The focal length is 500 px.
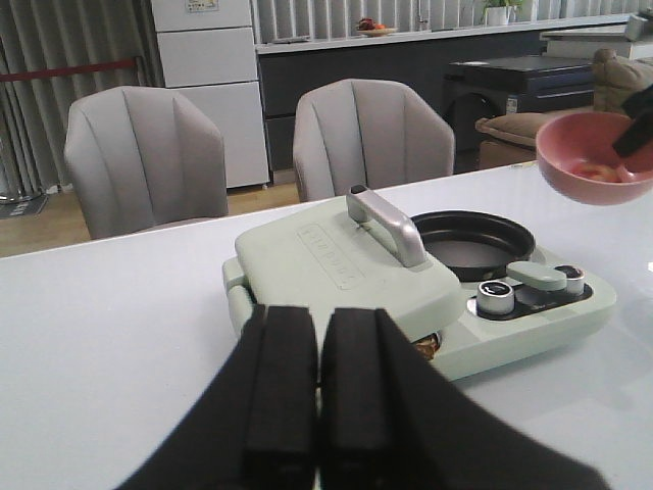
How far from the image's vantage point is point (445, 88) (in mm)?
2553

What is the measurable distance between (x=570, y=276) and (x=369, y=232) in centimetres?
20.2

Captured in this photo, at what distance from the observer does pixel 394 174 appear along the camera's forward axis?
1.514 metres

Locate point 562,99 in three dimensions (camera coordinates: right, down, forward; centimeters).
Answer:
(99.5, -51.9, 213.5)

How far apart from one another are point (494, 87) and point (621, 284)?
175.9cm

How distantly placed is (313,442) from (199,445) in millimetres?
17

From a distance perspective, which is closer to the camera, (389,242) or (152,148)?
(389,242)

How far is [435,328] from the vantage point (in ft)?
1.366

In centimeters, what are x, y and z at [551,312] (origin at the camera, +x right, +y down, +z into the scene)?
(21.2, 8.5, 47.6)

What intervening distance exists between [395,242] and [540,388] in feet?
0.629

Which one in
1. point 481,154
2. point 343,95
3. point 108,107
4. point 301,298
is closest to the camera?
point 301,298

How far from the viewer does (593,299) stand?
1.612 ft

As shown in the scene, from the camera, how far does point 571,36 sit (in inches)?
98.90

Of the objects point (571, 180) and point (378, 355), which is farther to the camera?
point (571, 180)

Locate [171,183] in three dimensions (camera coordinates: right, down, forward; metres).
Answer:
(-0.539, -0.135, 1.740)

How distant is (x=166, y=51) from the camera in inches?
123.31

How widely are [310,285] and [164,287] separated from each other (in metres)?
0.319

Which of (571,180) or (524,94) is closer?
(571,180)

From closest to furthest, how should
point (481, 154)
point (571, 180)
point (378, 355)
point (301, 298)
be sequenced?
1. point (378, 355)
2. point (301, 298)
3. point (571, 180)
4. point (481, 154)

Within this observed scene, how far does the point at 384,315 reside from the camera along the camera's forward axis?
110mm

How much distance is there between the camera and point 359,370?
0.092 m

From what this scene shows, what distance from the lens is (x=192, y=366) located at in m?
0.529

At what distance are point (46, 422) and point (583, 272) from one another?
55.5cm
